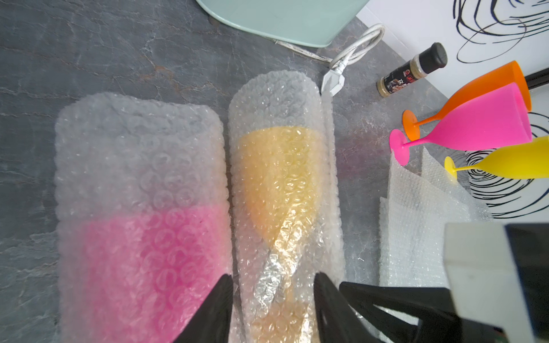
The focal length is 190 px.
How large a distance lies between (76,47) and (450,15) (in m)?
0.632

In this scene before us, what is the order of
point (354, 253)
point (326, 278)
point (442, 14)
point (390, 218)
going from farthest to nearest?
point (442, 14) → point (390, 218) → point (354, 253) → point (326, 278)

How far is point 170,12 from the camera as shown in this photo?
205mm

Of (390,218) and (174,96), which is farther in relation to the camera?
(390,218)

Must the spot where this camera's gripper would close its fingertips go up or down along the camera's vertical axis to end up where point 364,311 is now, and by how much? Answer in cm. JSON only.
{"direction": "down", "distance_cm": 6.2}

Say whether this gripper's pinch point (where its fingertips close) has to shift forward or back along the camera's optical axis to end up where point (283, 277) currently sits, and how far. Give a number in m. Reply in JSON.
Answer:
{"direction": "forward", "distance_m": 0.051}

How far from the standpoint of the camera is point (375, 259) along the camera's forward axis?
31.3 cm

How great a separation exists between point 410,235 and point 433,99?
0.403 metres

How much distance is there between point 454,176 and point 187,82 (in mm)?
694

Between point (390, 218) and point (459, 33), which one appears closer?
point (390, 218)

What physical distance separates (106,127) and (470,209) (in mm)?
825

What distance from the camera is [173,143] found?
108mm

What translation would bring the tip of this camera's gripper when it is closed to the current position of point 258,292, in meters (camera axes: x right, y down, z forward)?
(-0.011, 0.037, 0.055)

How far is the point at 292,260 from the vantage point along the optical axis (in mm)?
148

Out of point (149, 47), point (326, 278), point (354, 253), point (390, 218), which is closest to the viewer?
point (326, 278)

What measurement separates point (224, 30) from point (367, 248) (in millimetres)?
356

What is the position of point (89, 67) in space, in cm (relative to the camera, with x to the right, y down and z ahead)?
(-15.6, -8.4, 16.3)

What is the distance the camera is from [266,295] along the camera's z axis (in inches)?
5.81

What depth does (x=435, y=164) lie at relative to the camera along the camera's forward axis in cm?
48.3

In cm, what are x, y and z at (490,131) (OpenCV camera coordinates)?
(31.7, -5.5, 27.8)

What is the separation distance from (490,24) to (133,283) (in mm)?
714

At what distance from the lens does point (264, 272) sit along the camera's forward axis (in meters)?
0.151

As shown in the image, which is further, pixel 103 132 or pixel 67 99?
pixel 67 99

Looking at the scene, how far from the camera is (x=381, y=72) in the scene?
0.416 meters

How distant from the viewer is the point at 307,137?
0.524 feet

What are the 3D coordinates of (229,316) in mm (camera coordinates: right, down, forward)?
(-20, 61, 87)

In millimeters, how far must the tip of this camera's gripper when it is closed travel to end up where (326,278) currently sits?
26
